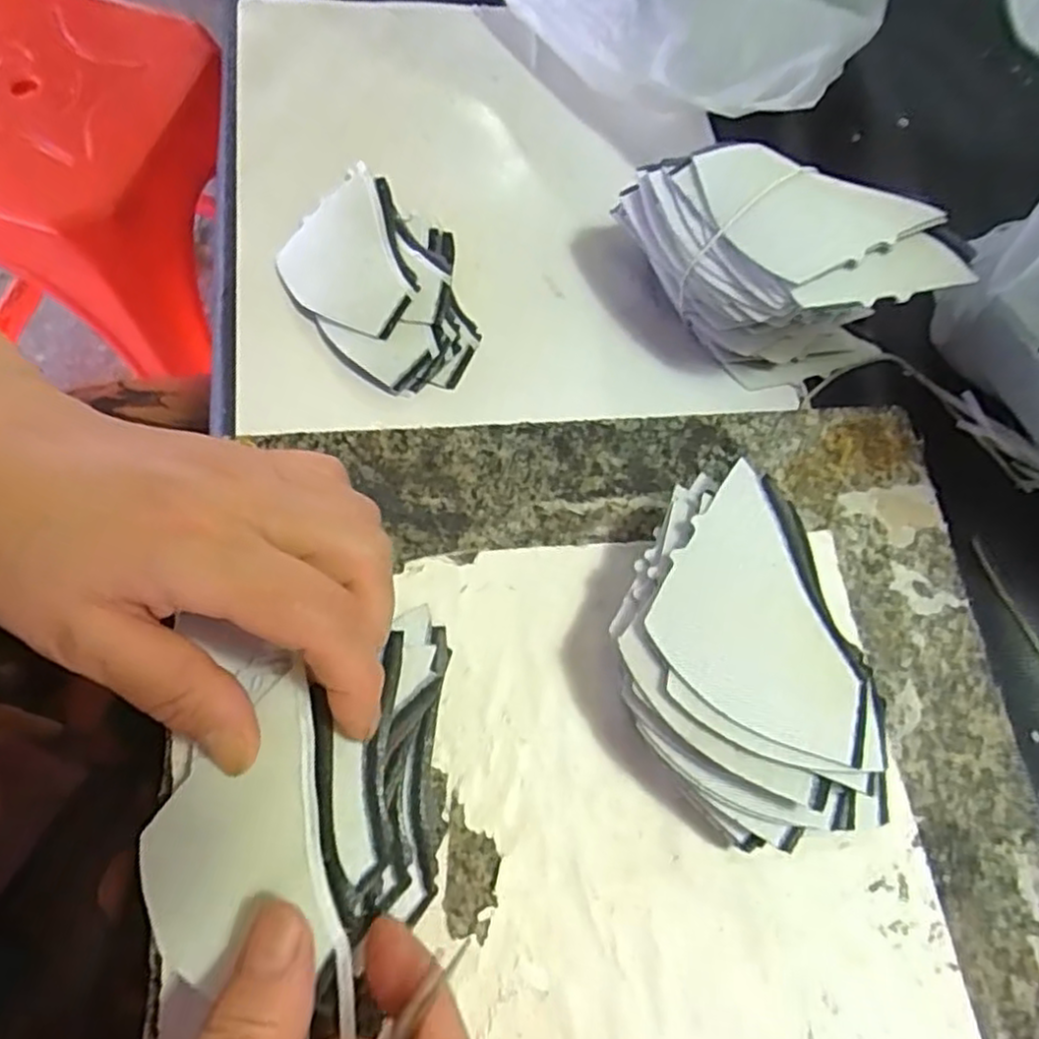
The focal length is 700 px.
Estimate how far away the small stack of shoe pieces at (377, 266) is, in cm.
33.6
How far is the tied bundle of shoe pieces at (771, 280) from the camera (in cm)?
30.8
